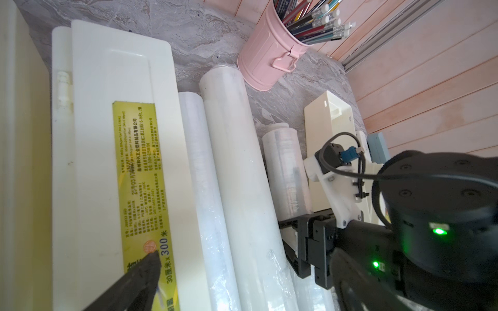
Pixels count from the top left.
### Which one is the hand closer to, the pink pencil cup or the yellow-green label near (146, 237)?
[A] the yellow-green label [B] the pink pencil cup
A

